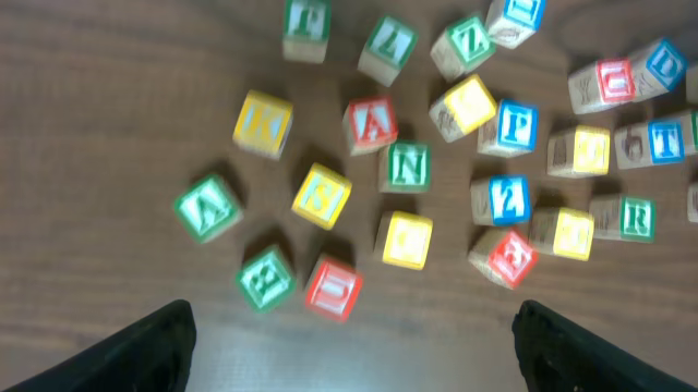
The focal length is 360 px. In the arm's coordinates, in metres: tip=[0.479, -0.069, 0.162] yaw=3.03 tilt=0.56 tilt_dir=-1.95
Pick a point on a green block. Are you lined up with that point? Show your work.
Green block: at (265, 279)
Going straight down, the gripper lands at: (313, 263)
Offset right in the picture: about -0.031 m
Offset up in the picture: about -0.009 m
Picture right, in the arm's axes = (cos(yaw), sin(yaw)) = (cos(3.03), sin(3.03)) = (-0.994, 0.111)
Picture up, in the arm's axes = (-sin(yaw), cos(yaw)) = (-0.111, -0.994)
Move = offset right * picture right + offset up * picture up = -0.031 * (-0.994, 0.111) + (-0.009) * (-0.111, -0.994) = (0.032, 0.006) m
New position = tip + move = (0.479, -0.069) + (0.032, 0.006) = (0.511, -0.063) m
Distance to move = sqrt(0.032^2 + 0.006^2) = 0.033 m
Lined up (within 0.02 m)? 0.033 >= 0.02, so no
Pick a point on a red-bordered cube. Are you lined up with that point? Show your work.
Red-bordered cube: at (335, 279)
Going straight down, the gripper lands at: (313, 263)
Offset right in the picture: about 0.014 m
Offset up in the picture: about -0.009 m
Picture right, in the arm's axes = (cos(yaw), sin(yaw)) = (cos(3.03), sin(3.03)) = (-0.994, 0.111)
Picture up, in the arm's axes = (-sin(yaw), cos(yaw)) = (-0.111, -0.994)
Move = offset right * picture right + offset up * picture up = 0.014 * (-0.994, 0.111) + (-0.009) * (-0.111, -0.994) = (-0.013, 0.010) m
New position = tip + move = (0.479, -0.069) + (-0.013, 0.010) = (0.466, -0.059) m
Distance to move = sqrt((-0.013)^2 + 0.010^2) = 0.016 m
Lined up (within 0.02 m)? 0.016 < 0.02, so yes
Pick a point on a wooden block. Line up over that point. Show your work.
Wooden block: at (325, 188)
Going straight down, the gripper lands at: (313, 263)
Offset right in the picture: about 0.006 m
Offset up in the picture: about 0.050 m
Picture right, in the arm's axes = (cos(yaw), sin(yaw)) = (cos(3.03), sin(3.03)) = (-0.994, 0.111)
Picture up, in the arm's axes = (-sin(yaw), cos(yaw)) = (-0.111, -0.994)
Move = offset right * picture right + offset up * picture up = 0.006 * (-0.994, 0.111) + 0.050 * (-0.111, -0.994) = (-0.012, -0.049) m
New position = tip + move = (0.479, -0.069) + (-0.012, -0.049) = (0.467, -0.118) m
Distance to move = sqrt((-0.012)^2 + (-0.049)^2) = 0.050 m
Lined up before moving (within 0.02 m)? 0.050 >= 0.02, so no
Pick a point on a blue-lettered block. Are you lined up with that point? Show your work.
Blue-lettered block: at (507, 134)
Going straight down, the gripper lands at: (313, 263)
Offset right in the picture: about 0.137 m
Offset up in the picture: about 0.093 m
Picture right, in the arm's axes = (cos(yaw), sin(yaw)) = (cos(3.03), sin(3.03)) = (-0.994, 0.111)
Picture up, in the arm's axes = (-sin(yaw), cos(yaw)) = (-0.111, -0.994)
Move = offset right * picture right + offset up * picture up = 0.137 * (-0.994, 0.111) + 0.093 * (-0.111, -0.994) = (-0.147, -0.077) m
New position = tip + move = (0.479, -0.069) + (-0.147, -0.077) = (0.332, -0.146) m
Distance to move = sqrt((-0.147)^2 + (-0.077)^2) = 0.166 m
Lined up (within 0.02 m)? 0.166 >= 0.02, so no
